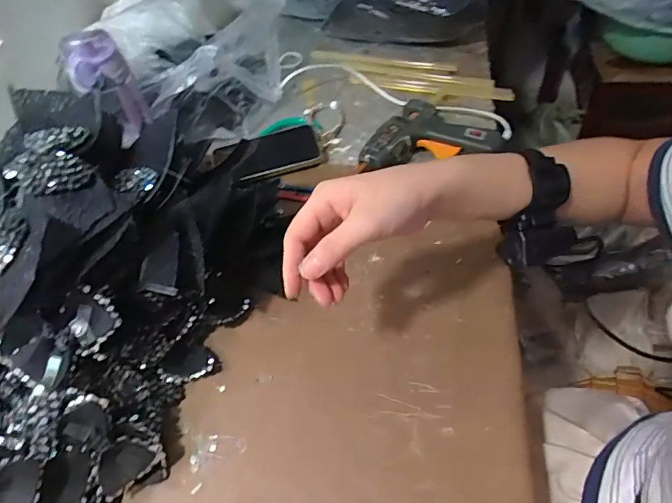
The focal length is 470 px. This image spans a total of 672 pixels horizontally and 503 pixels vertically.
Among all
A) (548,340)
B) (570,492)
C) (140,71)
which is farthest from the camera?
(548,340)

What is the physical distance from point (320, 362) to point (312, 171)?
0.302 metres

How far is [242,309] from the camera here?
1.769 ft

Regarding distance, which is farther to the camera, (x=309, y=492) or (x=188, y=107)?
(x=188, y=107)

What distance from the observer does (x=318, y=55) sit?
899 mm

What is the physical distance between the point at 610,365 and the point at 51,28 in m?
1.433

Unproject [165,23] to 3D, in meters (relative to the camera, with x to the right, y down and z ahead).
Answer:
(-0.257, -0.345, 0.715)

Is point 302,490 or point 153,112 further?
point 153,112

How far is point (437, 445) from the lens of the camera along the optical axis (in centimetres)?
43.8

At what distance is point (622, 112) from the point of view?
4.023 ft

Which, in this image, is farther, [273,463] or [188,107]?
[188,107]

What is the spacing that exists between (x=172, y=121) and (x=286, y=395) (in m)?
0.300

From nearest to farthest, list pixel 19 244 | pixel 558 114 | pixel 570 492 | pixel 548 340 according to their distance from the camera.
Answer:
pixel 19 244, pixel 570 492, pixel 548 340, pixel 558 114

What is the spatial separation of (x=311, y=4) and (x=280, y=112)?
26.9 centimetres

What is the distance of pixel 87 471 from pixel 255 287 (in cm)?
23.6

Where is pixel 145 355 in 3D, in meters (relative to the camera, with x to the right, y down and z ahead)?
(-0.194, 0.106, 0.482)

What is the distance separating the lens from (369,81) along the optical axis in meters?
0.804

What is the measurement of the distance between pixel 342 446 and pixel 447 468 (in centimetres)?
9.6

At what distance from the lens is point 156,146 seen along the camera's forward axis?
52.4 centimetres

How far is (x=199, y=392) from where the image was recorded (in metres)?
0.499

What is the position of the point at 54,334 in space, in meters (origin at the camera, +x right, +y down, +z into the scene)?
(-0.257, 0.076, 0.431)

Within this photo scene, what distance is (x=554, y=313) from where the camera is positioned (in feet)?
3.940

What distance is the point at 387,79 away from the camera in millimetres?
810
